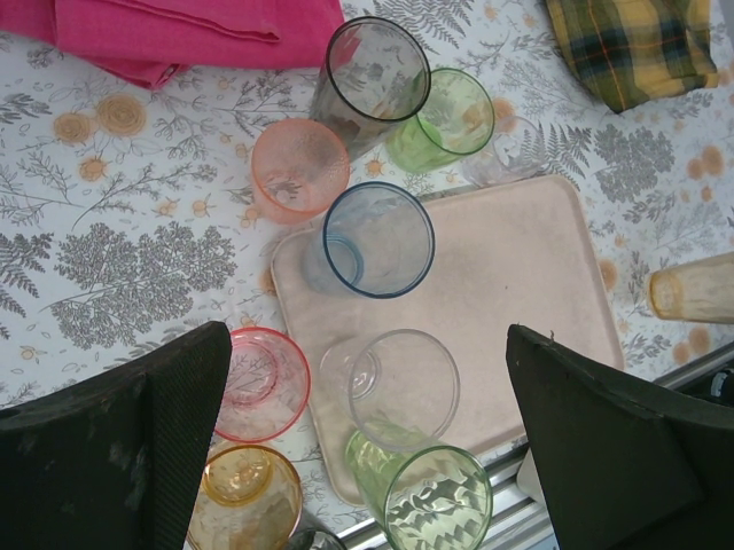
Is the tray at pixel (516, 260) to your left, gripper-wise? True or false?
False.
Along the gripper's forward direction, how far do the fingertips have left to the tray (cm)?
26.6 cm.
